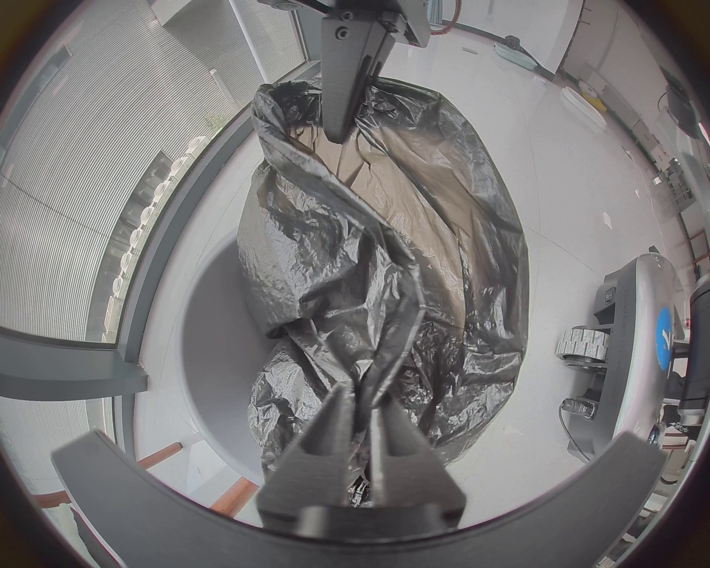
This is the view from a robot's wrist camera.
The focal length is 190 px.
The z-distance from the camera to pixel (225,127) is 476 mm.
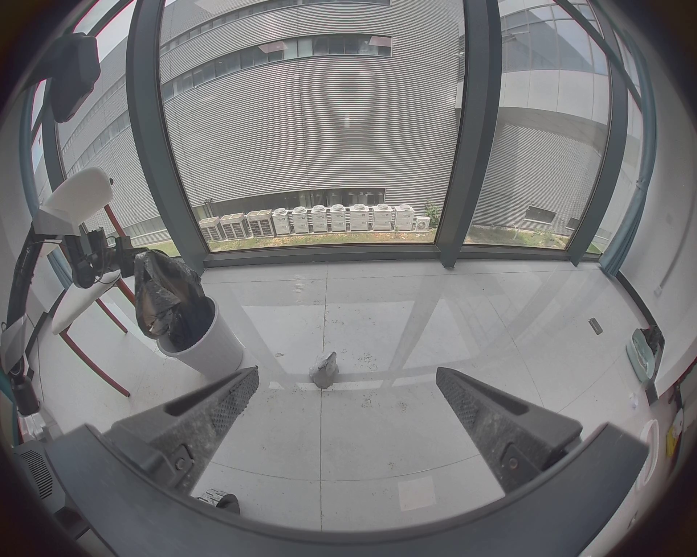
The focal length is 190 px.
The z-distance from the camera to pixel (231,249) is 1042 mm.
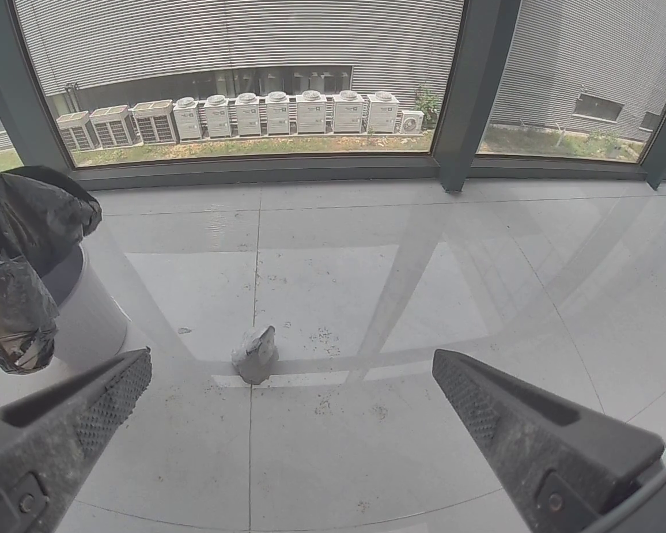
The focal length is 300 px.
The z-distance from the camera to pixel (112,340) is 546 mm.
